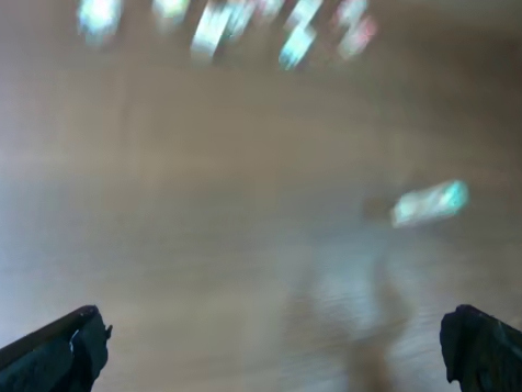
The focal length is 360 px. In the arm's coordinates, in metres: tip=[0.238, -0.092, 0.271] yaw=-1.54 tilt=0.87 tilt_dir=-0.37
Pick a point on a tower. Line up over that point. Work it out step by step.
Tower: pixel (429, 205)
Where the gripper would land: (151, 319)
Offset right in the image ≈ 0.327 m
Offset up in the image ≈ 0.146 m
Image right, in the arm's axes = (cos(yaw), sin(yaw)) = (cos(-1.54), sin(-1.54)) = (0.031, -1.000)
Image up, in the arm's axes = (-sin(yaw), cos(yaw)) = (1.000, 0.031)
Move = offset right · image right + offset up · image up = 0.327 · (0.031, -1.000) + 0.146 · (1.000, 0.031) = (0.156, -0.322) m
Goal = tip + move = (0.238, -0.092) + (0.156, -0.322) = (0.394, -0.414) m
Distance to move = √(0.156² + (-0.322)²) = 0.358 m
Lined up to begin with (within 0.02 m)? 0.358 ≥ 0.02, so no
